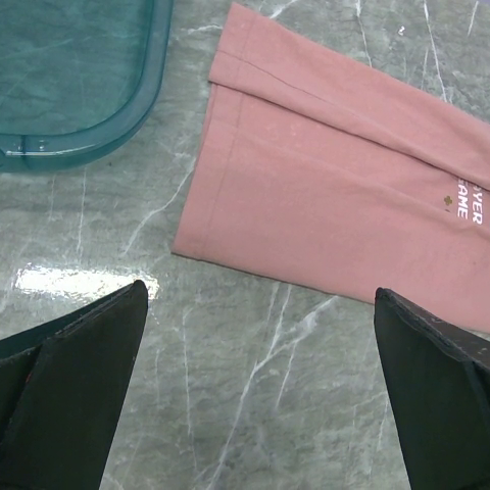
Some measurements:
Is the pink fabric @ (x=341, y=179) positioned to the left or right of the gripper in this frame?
Right.

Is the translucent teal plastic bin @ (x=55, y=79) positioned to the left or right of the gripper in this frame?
Left.

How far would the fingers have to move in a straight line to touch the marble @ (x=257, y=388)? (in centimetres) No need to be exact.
21cm.

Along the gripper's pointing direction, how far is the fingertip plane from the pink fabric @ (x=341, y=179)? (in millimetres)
228mm.

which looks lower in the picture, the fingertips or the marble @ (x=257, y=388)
The marble @ (x=257, y=388).

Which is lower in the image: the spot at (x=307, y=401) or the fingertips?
The spot at (x=307, y=401).

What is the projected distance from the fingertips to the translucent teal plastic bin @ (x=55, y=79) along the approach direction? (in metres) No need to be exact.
0.24m.

